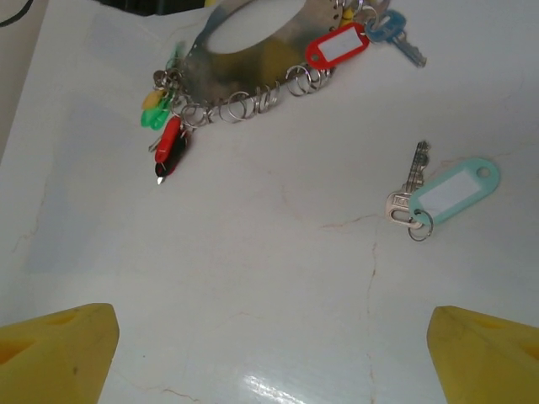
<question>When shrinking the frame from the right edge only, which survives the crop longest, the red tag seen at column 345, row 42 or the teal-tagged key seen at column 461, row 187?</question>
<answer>the red tag</answer>
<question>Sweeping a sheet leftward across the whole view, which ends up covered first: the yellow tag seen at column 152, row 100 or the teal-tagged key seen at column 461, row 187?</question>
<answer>the teal-tagged key</answer>
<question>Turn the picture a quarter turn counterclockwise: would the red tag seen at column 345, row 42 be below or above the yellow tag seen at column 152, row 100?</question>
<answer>above</answer>
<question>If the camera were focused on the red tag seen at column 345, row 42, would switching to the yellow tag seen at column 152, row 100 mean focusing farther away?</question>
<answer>yes</answer>
